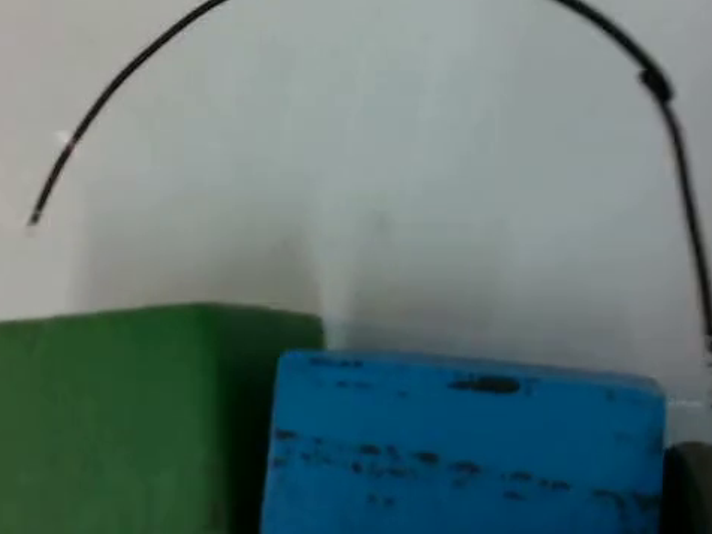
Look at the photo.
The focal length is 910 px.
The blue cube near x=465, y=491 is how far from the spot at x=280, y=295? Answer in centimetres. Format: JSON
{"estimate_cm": 7.6}
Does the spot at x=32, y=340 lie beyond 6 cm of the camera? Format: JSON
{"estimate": true}
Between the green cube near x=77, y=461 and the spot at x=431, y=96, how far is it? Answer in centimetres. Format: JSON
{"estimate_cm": 9.3}
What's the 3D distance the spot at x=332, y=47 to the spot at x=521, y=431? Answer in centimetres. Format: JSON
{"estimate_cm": 9.9}
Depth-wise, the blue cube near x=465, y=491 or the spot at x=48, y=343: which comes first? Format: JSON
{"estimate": "blue cube near x=465, y=491"}
